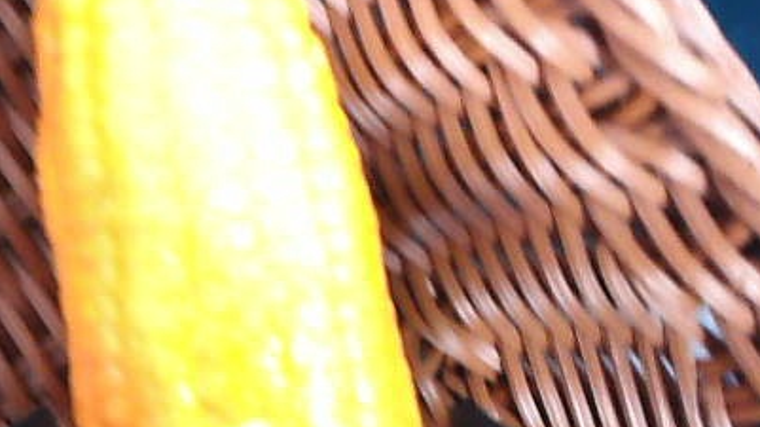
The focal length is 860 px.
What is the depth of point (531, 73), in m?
0.113
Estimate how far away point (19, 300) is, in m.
0.140
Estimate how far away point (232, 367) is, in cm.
10.4
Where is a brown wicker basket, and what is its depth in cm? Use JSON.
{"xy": [616, 240], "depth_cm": 11.8}
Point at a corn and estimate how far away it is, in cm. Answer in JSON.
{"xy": [247, 408], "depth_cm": 10.3}
